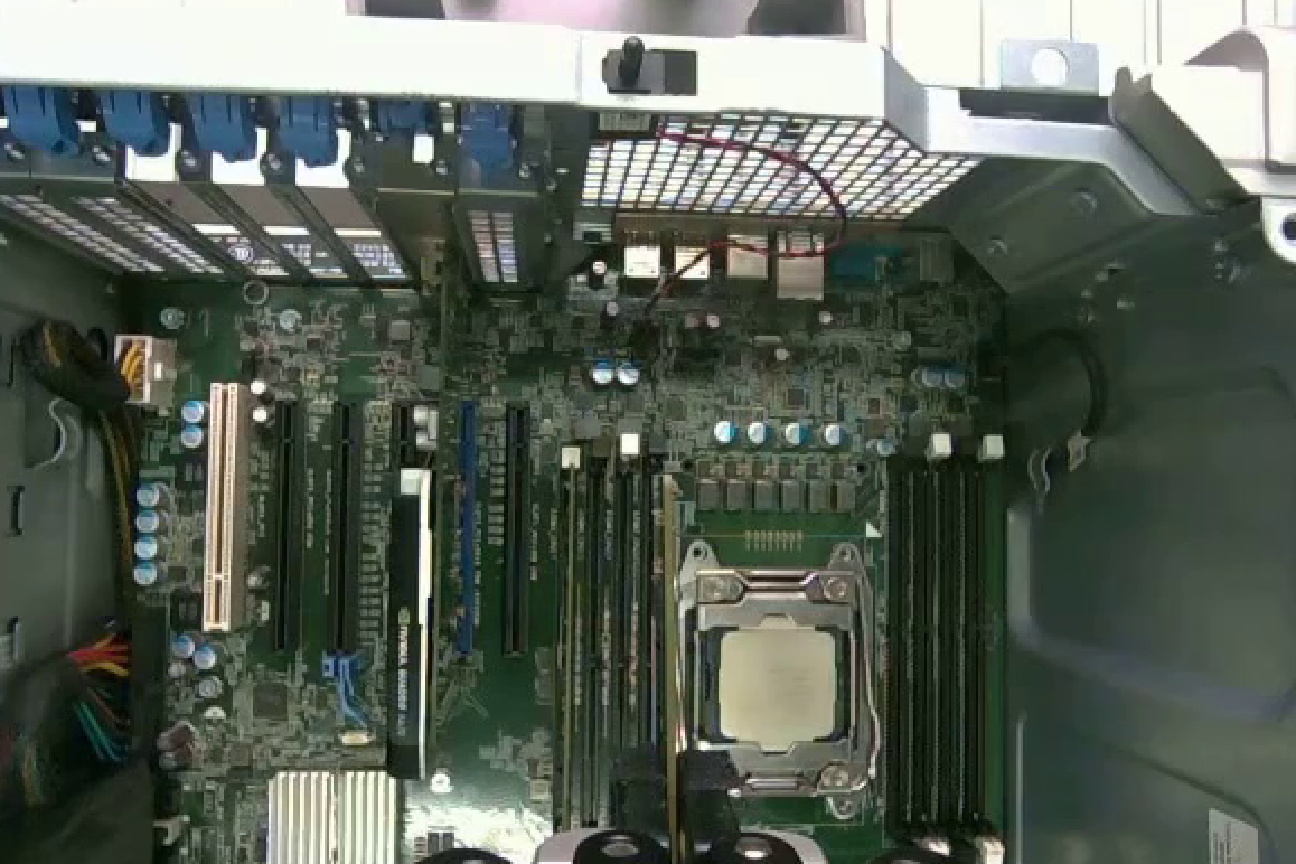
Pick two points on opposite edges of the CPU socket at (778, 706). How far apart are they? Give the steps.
Real size ≈ 8.2 cm
Opposite edges: (774, 569), (782, 792)
Size in pixels = √((782 − 774)² + (792 − 569)²) = 223 px
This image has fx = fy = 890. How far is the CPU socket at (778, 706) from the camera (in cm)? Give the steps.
Distance from the camera = focal length × real size ÷ size in pixels = 890 × 8.2 ÷ 223 = 32.7 cm
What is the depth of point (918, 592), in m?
0.333
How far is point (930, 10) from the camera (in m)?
0.368
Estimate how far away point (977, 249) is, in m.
0.288
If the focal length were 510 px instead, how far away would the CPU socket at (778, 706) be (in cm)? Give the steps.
Distance from the camera = focal length × real size ÷ size in pixels = 510 × 8.2 ÷ 223 = 18.8 cm
